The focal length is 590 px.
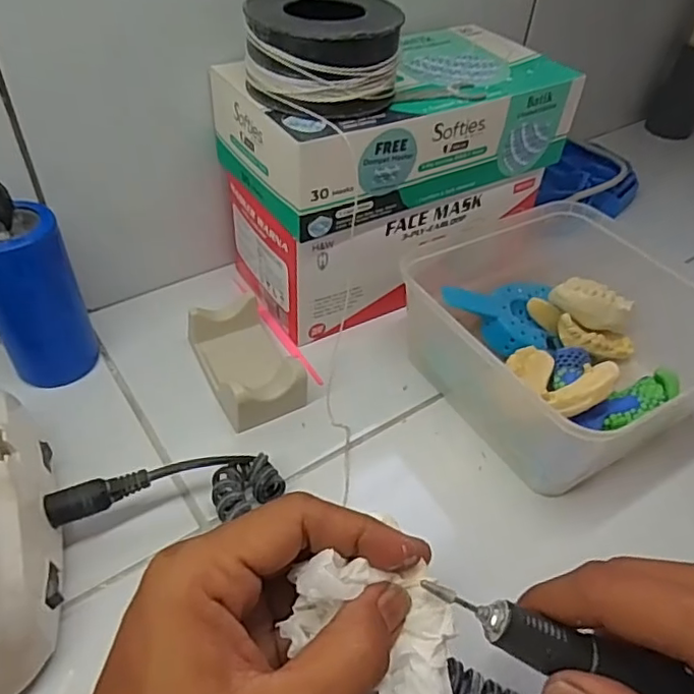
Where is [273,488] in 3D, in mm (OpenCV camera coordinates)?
(-39, 75, 313)

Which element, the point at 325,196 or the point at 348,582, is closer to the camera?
the point at 348,582

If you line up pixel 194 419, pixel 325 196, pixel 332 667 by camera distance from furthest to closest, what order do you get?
pixel 194 419 > pixel 325 196 > pixel 332 667

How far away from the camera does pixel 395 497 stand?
32.4 centimetres

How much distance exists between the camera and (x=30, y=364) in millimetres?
353

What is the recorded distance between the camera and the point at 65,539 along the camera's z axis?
0.29 metres

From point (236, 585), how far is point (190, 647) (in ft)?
0.08

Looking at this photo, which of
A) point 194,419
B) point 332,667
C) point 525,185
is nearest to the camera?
point 332,667

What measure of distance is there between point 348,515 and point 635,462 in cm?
20.2

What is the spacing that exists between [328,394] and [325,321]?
5.3 centimetres

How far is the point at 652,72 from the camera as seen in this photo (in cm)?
63.6

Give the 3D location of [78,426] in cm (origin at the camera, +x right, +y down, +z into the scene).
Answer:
(-15.4, 4.6, 34.0)

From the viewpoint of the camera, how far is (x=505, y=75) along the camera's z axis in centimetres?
37.4

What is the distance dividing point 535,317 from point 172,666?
30.5 cm

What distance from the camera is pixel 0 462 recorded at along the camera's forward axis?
0.825 ft

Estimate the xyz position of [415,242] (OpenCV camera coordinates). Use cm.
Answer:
(4.5, -6.8, 38.5)

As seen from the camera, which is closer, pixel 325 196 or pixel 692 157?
pixel 325 196

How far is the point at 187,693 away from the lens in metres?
0.18

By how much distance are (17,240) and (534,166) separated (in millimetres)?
322

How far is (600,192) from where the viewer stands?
0.50 metres

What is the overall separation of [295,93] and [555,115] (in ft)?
0.58

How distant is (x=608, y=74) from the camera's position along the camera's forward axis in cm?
66.5

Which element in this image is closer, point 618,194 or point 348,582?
point 348,582
